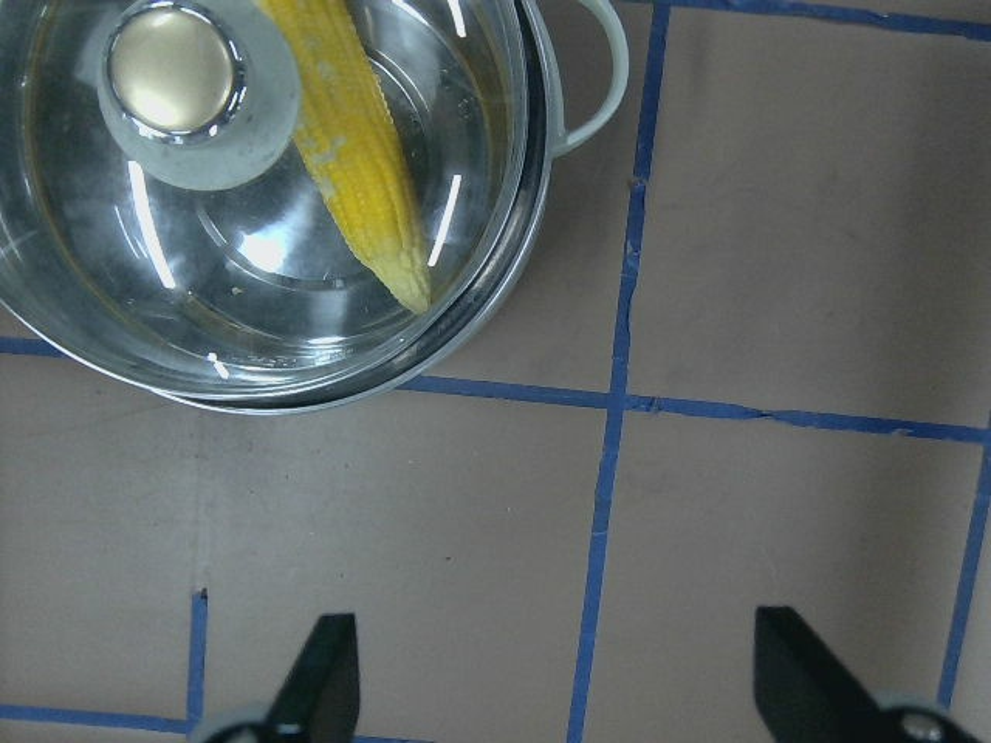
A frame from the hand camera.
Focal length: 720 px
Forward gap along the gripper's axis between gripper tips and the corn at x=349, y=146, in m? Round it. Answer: About 0.18 m
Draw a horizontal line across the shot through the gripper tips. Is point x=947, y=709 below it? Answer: Yes
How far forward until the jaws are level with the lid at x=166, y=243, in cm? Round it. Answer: About 21 cm
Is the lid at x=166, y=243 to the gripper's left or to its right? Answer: Left
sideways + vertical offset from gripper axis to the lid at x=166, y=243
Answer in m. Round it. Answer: 0.18 m to the left; 0.10 m up
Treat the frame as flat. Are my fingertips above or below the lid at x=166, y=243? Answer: Below
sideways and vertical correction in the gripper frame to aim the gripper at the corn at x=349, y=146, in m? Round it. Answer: 0.08 m to the left; 0.14 m up
